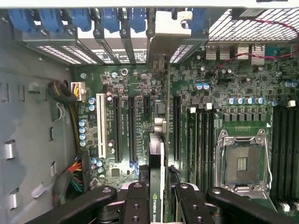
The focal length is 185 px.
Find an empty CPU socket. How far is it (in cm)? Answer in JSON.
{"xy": [243, 163], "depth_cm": 26.5}
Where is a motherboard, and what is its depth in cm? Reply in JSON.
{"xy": [224, 79], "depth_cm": 24.9}
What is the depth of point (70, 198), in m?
0.209
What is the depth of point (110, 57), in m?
0.210
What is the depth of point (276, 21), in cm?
14.2
